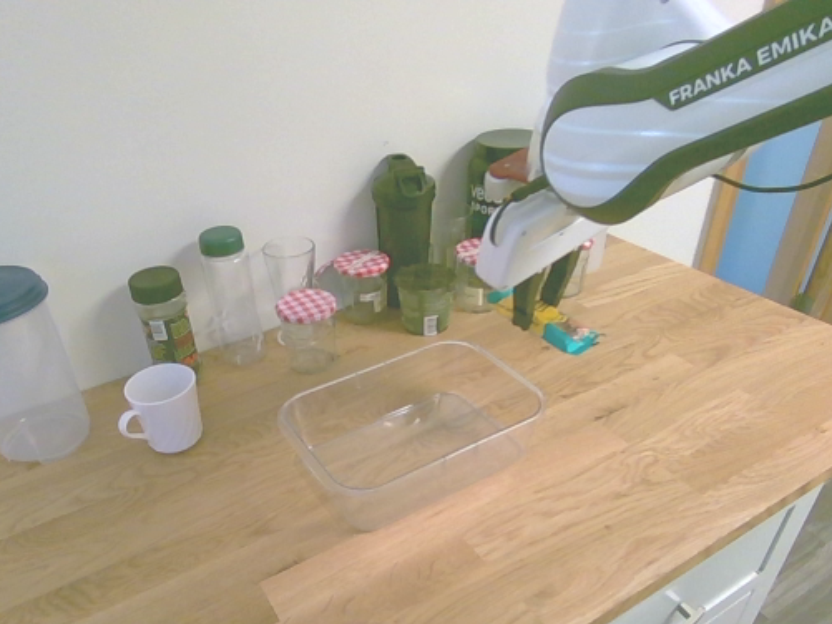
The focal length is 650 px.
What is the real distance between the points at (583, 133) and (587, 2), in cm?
12.8
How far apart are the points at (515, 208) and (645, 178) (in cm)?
16.4
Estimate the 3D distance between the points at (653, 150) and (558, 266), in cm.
29.0
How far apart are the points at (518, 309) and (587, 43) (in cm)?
27.5
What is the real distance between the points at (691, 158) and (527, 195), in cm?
18.5
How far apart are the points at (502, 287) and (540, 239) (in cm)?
5.4
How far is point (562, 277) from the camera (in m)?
0.683
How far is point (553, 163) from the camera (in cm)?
43.9
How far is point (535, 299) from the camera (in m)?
0.674
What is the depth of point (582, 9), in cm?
46.8
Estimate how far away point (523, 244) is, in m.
0.573
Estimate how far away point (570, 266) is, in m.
0.679
